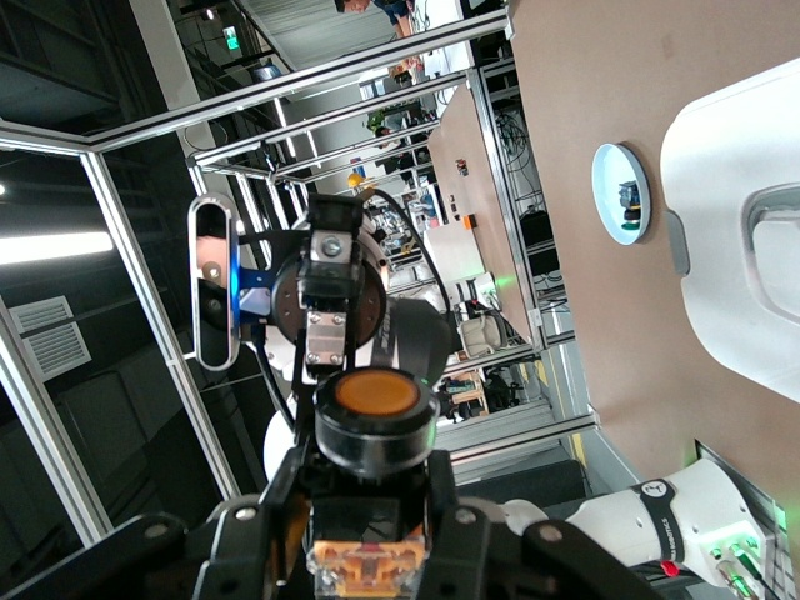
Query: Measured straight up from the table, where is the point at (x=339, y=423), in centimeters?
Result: 42.4 centimetres
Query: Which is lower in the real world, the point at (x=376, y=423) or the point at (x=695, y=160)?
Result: the point at (x=695, y=160)
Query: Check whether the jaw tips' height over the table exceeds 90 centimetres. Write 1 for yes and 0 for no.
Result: 0
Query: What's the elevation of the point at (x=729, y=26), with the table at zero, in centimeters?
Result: 0.0 centimetres
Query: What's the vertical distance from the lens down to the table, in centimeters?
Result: 39.1 centimetres
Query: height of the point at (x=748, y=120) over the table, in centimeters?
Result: 15.3 centimetres
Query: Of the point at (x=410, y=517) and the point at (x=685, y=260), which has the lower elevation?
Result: the point at (x=685, y=260)
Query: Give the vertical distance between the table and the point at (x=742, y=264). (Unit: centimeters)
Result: 14.8 centimetres
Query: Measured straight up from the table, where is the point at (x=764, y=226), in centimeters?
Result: 15.0 centimetres
